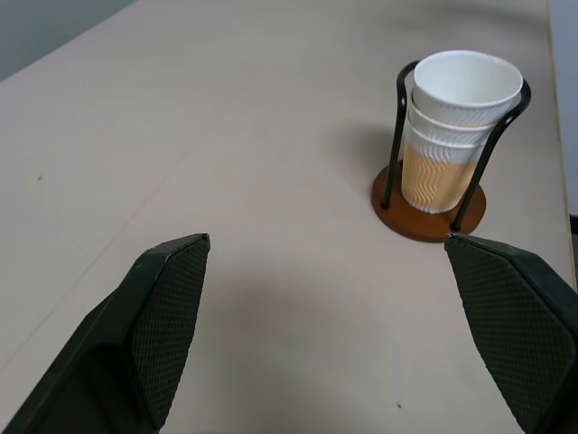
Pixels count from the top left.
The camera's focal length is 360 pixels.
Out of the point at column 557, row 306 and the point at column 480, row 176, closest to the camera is the point at column 557, row 306.
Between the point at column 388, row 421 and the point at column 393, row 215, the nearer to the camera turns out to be the point at column 388, row 421.
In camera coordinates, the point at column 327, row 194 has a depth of 360 mm.
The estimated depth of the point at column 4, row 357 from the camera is 284 mm.
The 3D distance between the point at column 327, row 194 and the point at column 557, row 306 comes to 300 mm.
